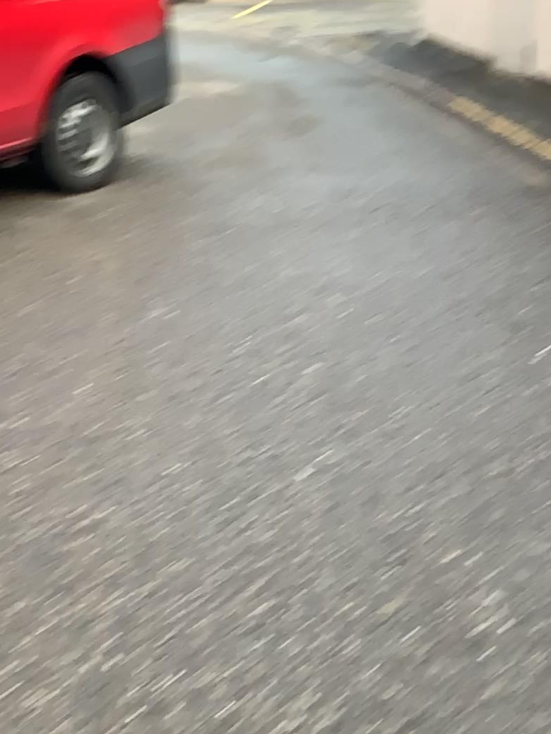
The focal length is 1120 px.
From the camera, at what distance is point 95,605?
7.98ft

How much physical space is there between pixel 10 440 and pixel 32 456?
0.45 ft

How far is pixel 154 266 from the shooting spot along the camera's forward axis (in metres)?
4.99

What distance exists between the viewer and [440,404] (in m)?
3.46

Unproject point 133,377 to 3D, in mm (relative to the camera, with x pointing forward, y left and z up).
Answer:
(3720, 472, -35)

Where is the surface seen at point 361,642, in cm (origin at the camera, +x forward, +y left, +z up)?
(228, -17, -56)

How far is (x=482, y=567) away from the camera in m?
2.54

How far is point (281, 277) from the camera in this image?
4.80 m

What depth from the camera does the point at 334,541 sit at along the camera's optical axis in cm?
267

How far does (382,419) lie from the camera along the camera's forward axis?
11.0ft

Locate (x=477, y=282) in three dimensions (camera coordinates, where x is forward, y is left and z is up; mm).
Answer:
(4690, -841, 353)

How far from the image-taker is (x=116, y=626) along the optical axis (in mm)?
2352

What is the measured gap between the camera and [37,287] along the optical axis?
4697mm
